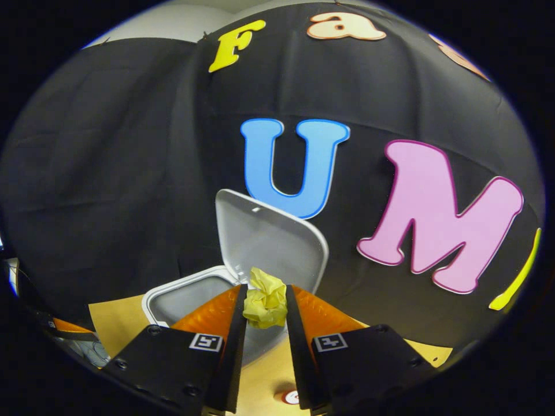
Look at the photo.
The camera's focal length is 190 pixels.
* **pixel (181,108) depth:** 46.7 centimeters
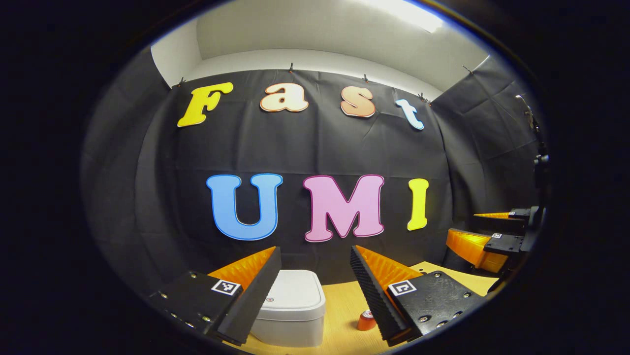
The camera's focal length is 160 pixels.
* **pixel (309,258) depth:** 62.5 centimeters
